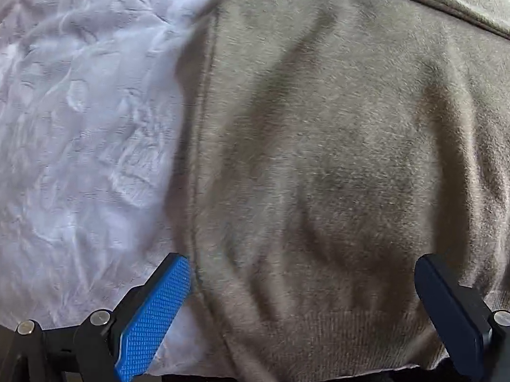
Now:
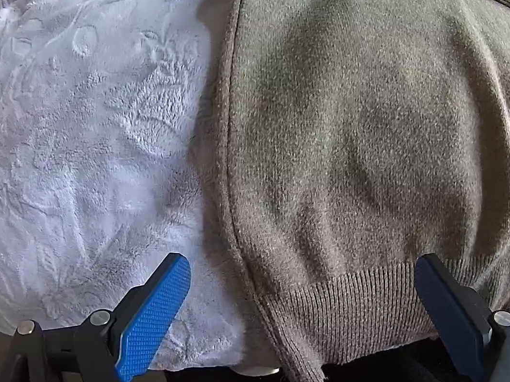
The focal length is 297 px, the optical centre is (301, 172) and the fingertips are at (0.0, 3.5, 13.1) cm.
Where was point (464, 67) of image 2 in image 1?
[434, 122]
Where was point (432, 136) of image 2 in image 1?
[384, 200]
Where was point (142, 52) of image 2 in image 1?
[126, 109]
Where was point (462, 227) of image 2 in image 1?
[409, 285]
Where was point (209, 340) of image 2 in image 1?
[181, 355]
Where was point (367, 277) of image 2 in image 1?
[314, 320]
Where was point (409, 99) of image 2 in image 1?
[365, 162]
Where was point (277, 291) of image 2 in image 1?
[231, 326]
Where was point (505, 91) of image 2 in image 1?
[478, 146]
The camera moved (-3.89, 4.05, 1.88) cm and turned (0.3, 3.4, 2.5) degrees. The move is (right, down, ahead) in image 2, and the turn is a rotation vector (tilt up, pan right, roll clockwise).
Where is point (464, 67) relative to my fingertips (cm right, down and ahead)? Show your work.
In image 1: (434, 122)
Lens distortion: too large to triangulate
Depth by eye ≈ 19.5 cm
Right of the camera ≈ 12.6 cm
Down from the camera ≈ -8.1 cm
From the fingertips = (right, down, depth) - fingertips = (12.6, -8.1, 19.5) - (0.0, 3.5, 13.1) = (12.6, -11.6, 6.4) cm
Between the fingers? no
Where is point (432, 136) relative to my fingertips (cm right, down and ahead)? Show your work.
In image 1: (384, 200)
Lens distortion: too large to triangulate
Depth by eye ≈ 18.1 cm
Right of the camera ≈ 8.6 cm
Down from the camera ≈ -2.3 cm
From the fingertips = (right, down, depth) - fingertips = (8.6, -2.3, 18.1) - (0.0, 3.5, 13.1) = (8.6, -5.8, 5.0) cm
Between the fingers? no
